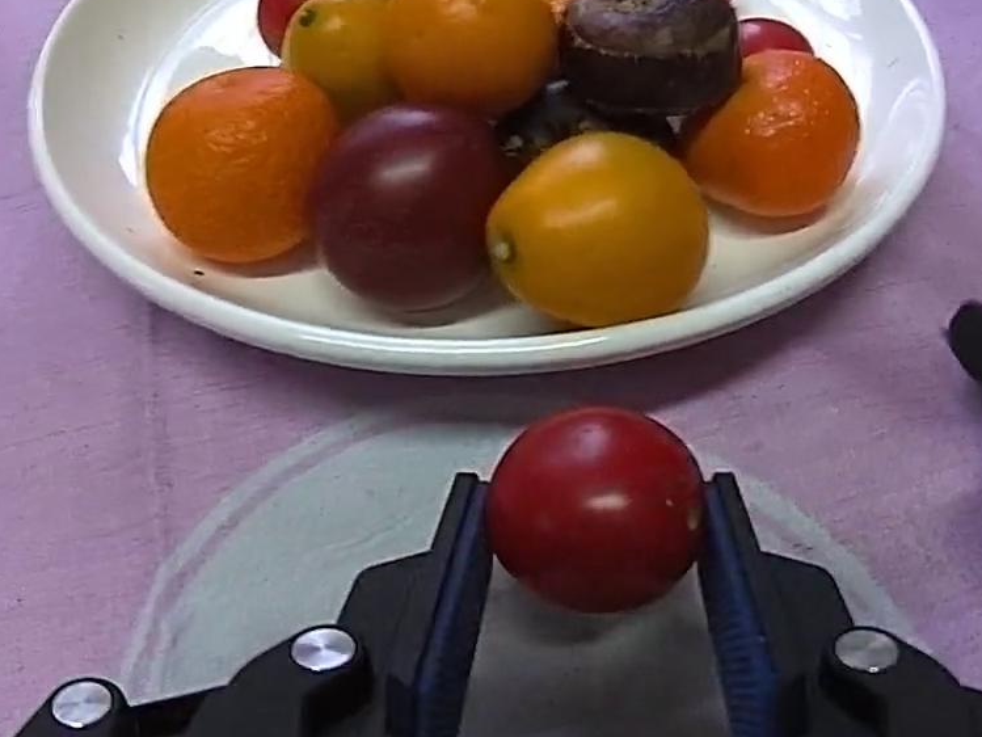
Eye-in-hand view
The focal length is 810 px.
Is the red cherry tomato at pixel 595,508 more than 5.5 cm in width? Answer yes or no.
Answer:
no
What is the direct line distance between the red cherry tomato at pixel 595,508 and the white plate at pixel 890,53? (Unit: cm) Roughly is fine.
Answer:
roughly 18 cm
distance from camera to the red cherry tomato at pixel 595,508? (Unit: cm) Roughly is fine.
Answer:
roughly 10 cm
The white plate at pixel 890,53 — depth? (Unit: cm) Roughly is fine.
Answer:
roughly 22 cm
